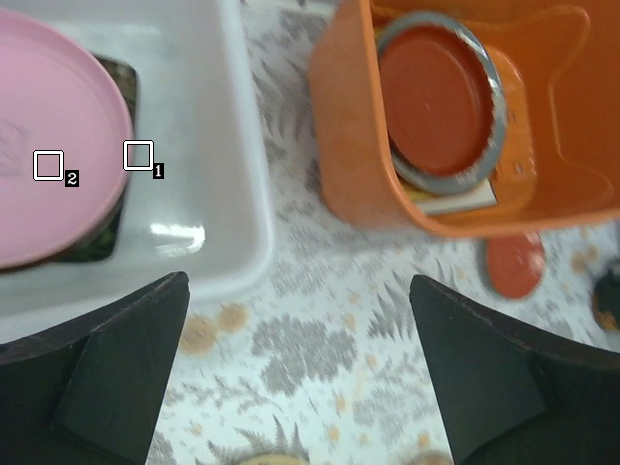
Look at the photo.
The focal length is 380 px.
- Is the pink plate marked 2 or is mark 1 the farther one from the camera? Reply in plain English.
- Of the pink plate marked 2 and mark 1, the one farther from the camera is mark 1.
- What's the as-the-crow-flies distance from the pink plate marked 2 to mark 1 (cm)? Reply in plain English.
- The Euclidean distance from the pink plate marked 2 to mark 1 measures 8.7 centimetres.
